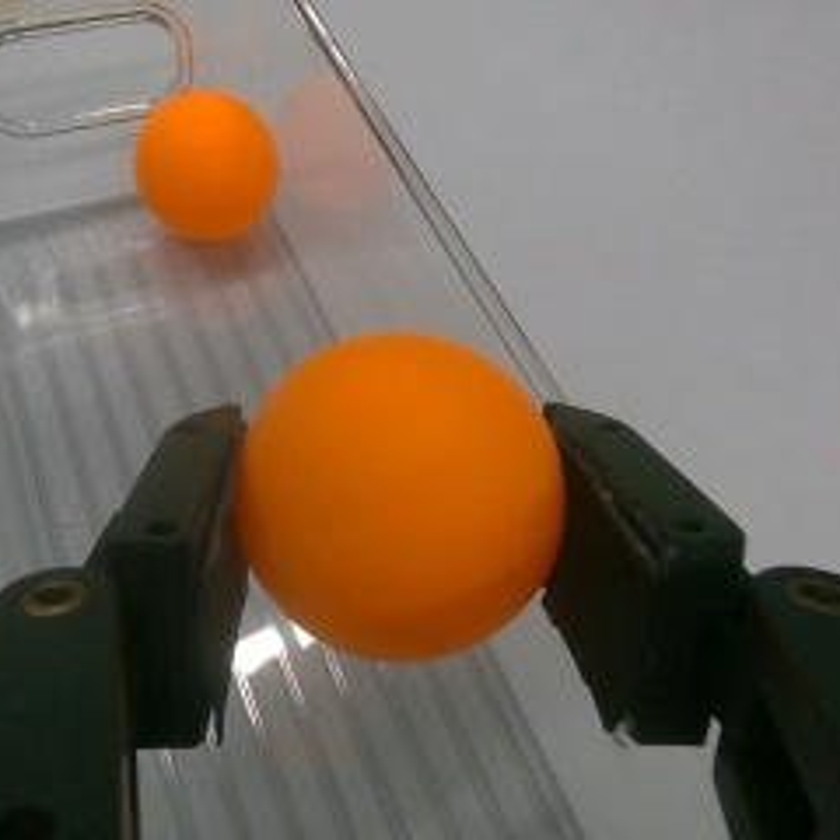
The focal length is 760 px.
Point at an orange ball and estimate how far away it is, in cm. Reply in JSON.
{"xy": [404, 481], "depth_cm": 6.9}
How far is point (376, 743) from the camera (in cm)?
16.7
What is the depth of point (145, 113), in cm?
21.5
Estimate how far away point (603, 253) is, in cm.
24.5
